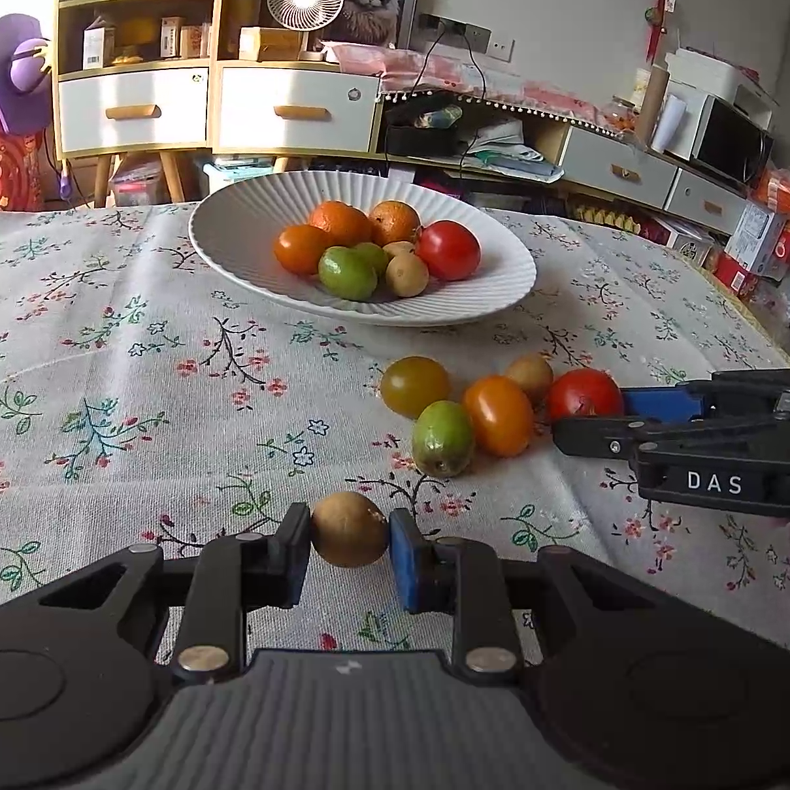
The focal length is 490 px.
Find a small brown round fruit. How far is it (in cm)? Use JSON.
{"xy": [349, 530], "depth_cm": 13.8}
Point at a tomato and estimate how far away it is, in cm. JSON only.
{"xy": [584, 395], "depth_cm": 20.8}
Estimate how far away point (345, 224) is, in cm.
28.4
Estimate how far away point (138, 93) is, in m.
0.849
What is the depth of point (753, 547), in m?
0.180
